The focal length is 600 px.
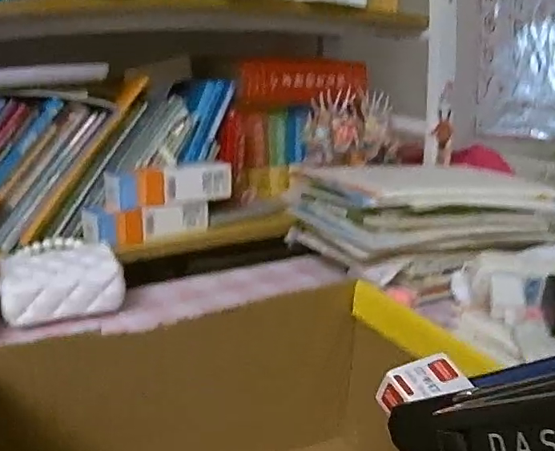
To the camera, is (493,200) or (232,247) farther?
(232,247)

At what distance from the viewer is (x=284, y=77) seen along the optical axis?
836 millimetres

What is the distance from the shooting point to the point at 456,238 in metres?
0.636

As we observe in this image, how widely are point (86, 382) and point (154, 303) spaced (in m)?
0.322

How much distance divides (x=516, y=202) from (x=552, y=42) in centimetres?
105.3

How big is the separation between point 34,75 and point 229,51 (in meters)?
0.343

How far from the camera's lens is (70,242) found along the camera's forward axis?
25.86 inches

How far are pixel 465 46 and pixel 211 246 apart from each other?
0.860 m

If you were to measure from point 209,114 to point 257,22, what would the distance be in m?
0.140

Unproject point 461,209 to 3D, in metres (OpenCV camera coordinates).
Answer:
(0.204, -0.024, 0.649)

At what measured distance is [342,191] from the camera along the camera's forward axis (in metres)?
0.648

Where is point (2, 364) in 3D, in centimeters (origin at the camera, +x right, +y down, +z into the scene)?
(-13.7, 6.5, 27.1)

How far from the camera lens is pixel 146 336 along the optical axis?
31.1 centimetres

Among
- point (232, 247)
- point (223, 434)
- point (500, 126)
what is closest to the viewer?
point (223, 434)

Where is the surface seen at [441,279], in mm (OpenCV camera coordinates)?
(183, 54, 650)

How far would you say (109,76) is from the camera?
2.390 feet

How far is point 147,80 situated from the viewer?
69.7cm

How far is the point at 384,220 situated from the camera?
2.003ft

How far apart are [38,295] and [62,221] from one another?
165 millimetres

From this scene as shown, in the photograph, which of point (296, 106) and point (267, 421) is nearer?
point (267, 421)

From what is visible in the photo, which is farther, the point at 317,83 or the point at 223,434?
the point at 317,83

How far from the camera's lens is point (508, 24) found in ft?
4.454

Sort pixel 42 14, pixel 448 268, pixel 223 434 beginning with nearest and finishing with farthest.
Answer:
pixel 223 434, pixel 42 14, pixel 448 268
